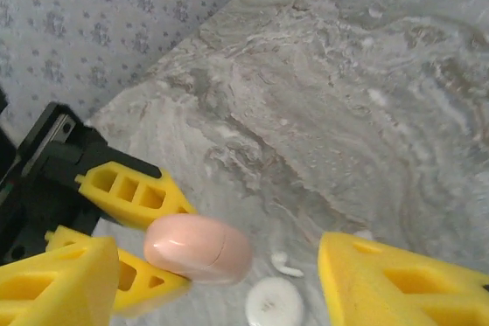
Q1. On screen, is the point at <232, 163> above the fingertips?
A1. yep

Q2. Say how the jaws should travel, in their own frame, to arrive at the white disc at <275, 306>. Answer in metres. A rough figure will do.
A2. 0.05 metres to the right, then 0.18 metres down, then 0.12 metres forward

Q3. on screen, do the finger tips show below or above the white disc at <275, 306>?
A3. above

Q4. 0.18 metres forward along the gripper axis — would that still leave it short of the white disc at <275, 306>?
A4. nope

